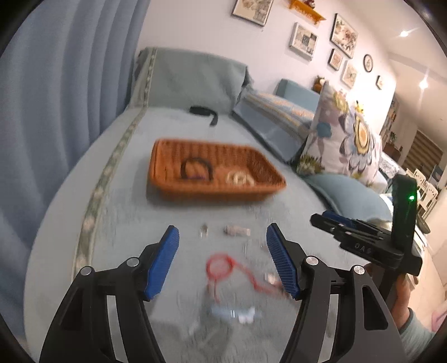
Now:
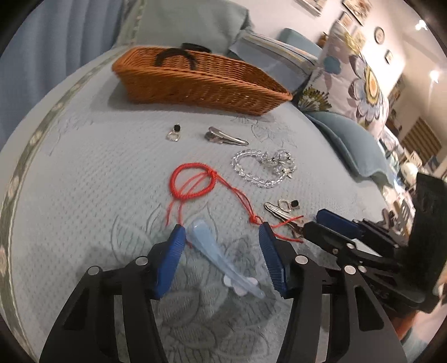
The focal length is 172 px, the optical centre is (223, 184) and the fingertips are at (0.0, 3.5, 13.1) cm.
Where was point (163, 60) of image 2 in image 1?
[187, 170]
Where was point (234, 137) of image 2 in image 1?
[244, 229]
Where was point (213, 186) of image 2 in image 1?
[232, 269]
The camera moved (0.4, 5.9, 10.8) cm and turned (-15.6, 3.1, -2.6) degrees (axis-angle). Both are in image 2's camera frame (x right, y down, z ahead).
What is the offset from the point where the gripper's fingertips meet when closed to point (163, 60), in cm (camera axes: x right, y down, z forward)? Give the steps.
Same point in image 1: (187, 170)
Lens distortion: too large to triangulate
Estimated depth ≈ 19.8 cm
Right of the camera ≈ -9.1 cm
Down from the camera ≈ -18.8 cm
From the fingertips = (right, down, depth) - fingertips = (-9.1, -18.8, 19.8) - (0.0, 3.5, 13.1) = (-9.1, -22.3, 6.7) cm
Between the fingers? no
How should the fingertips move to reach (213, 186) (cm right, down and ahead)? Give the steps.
Same point in image 1: (232, 269)
Lens distortion: too large to triangulate
Estimated depth ≈ 15.4 cm
Right of the camera = (x - centre x) * depth / focal length = (213 - 223) * 15.4 / 172 = -0.9 cm
Down from the camera = (y - centre y) * depth / focal length = (186 - 184) * 15.4 / 172 = 0.2 cm
From the fingertips = (right, down, depth) - fingertips = (-0.9, 0.2, 15.4) - (0.0, 3.5, 13.1) = (-0.9, -3.3, 2.3) cm
Between the fingers? no
